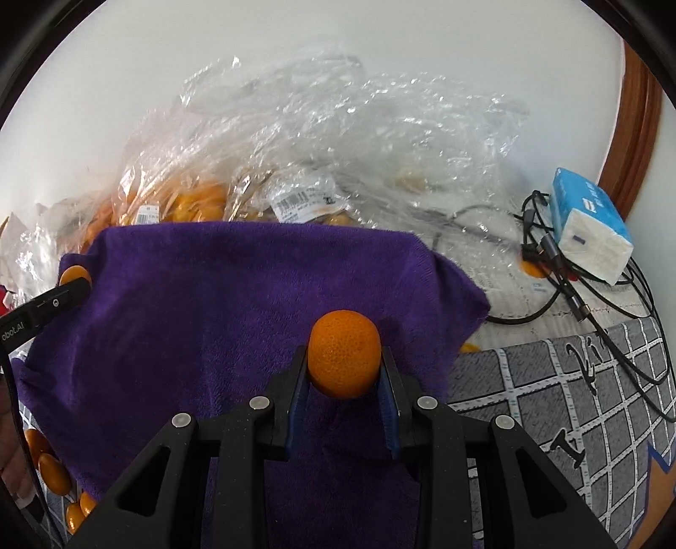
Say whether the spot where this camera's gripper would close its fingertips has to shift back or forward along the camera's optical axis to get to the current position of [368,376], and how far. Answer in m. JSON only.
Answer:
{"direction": "back", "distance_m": 0.033}

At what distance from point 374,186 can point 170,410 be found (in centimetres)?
21.6

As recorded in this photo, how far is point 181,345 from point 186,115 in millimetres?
233

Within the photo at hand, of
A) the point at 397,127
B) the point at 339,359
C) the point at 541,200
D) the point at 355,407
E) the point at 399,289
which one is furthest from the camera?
the point at 541,200

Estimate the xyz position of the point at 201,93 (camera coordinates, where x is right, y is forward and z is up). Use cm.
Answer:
(-14.9, 18.7, 20.5)

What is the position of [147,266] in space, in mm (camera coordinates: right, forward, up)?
(-182, 193, 20)

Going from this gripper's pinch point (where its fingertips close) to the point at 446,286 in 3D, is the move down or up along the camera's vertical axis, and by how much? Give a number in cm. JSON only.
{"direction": "up", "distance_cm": 3.7}

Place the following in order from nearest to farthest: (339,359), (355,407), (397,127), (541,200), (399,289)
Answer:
(339,359) < (355,407) < (399,289) < (397,127) < (541,200)

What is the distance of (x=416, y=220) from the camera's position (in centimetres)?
20.2

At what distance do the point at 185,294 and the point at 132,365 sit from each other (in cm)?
7.1

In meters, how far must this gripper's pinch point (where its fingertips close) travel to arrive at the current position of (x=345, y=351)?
0.035

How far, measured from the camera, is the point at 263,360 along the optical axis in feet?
0.468

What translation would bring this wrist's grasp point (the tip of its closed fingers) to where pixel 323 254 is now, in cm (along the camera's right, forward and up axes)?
(-1.4, 3.9, 5.8)

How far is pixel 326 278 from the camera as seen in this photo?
17.0cm

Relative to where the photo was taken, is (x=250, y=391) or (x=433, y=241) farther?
(x=433, y=241)

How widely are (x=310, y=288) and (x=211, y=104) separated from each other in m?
0.226

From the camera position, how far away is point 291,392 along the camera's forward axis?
81 millimetres

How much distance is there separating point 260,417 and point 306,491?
0.208 feet

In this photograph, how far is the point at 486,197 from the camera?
0.212 m

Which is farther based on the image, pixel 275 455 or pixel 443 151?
pixel 443 151

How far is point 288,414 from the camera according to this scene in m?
0.071

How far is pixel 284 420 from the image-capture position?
69 millimetres

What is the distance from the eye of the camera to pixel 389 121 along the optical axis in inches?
7.30

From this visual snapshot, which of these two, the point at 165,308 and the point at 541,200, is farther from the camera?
the point at 541,200

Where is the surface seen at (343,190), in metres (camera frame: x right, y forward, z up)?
(0.000, 0.188, 0.074)

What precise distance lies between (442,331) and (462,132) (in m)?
0.175

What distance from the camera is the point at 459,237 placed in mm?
200
